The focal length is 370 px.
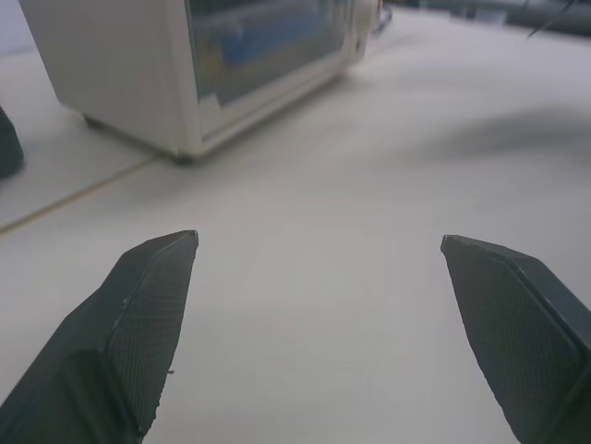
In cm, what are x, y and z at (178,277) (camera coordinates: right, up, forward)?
(-2.8, -1.3, 8.6)

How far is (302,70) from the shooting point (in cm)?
38.1

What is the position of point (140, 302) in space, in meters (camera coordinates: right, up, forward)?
(-0.028, -0.014, 0.066)

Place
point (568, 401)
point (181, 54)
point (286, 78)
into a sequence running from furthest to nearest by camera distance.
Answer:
point (286, 78) > point (181, 54) > point (568, 401)

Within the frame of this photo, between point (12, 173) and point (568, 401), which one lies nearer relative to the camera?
point (568, 401)

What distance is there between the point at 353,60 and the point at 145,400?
1.538 feet

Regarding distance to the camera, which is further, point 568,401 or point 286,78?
point 286,78

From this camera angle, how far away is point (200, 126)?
0.285m

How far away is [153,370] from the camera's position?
71 millimetres

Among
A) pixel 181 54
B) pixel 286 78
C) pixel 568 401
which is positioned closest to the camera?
pixel 568 401

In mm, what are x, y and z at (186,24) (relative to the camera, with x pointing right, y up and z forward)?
(-72, 131, 238)

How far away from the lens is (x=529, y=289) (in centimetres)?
6.8

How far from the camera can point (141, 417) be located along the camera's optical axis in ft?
0.217

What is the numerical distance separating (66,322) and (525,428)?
8.5 centimetres

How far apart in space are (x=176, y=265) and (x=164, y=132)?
236 mm

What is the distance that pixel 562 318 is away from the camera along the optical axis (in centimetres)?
6.1

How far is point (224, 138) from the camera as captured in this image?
31.5 centimetres

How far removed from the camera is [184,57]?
0.247 meters

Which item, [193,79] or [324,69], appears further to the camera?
[324,69]

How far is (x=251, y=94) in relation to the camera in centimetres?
32.6

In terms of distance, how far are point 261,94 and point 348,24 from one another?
0.162 metres

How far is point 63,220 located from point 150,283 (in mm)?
241

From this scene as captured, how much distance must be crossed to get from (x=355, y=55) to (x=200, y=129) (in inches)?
10.38
